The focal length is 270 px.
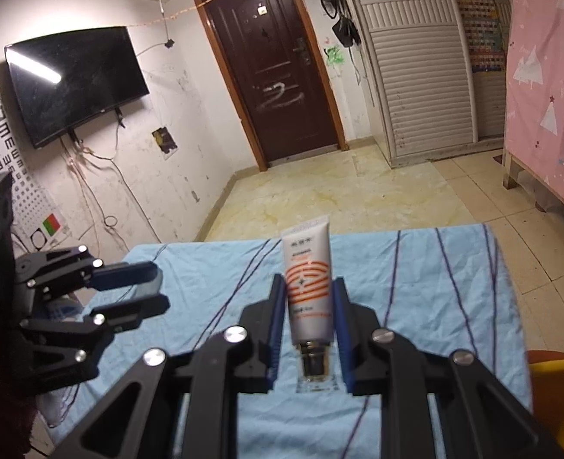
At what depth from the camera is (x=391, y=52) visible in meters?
1.356

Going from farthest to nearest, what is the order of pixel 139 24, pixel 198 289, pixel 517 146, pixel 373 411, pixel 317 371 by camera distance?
pixel 139 24, pixel 517 146, pixel 198 289, pixel 373 411, pixel 317 371

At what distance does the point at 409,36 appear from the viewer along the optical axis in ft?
4.128

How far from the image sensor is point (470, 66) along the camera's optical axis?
49.69 inches

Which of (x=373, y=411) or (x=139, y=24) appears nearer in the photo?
(x=373, y=411)

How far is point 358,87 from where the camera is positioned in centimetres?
206.0

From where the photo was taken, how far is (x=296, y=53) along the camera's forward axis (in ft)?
6.543

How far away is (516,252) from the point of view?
88.9 cm

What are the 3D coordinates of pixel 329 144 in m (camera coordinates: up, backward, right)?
(0.825, -2.481, 0.453)

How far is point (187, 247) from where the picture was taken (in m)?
0.401

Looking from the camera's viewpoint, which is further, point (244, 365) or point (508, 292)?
point (508, 292)

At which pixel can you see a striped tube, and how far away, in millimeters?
(308, 283), 117 millimeters

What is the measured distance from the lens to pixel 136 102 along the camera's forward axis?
1439 millimetres

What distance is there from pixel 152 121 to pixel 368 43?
5.048 ft

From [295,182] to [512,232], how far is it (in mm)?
1686

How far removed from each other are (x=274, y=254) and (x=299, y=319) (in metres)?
0.205

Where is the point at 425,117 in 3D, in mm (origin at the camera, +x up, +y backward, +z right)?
(804, -1586, 1015)

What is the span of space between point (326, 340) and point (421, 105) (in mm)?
1950
